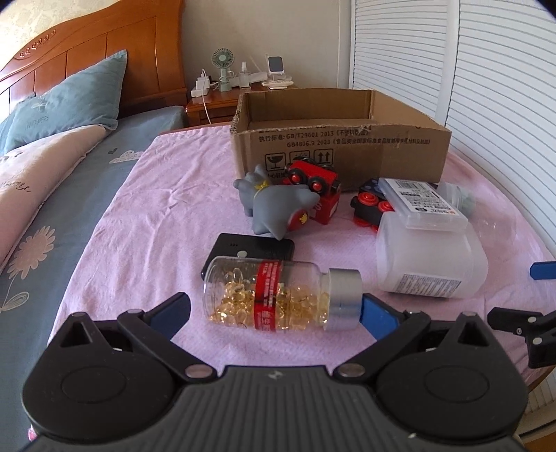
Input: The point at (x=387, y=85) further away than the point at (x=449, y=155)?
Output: yes
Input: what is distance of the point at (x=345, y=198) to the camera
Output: 0.276 m
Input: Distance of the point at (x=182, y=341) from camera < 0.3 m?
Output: yes
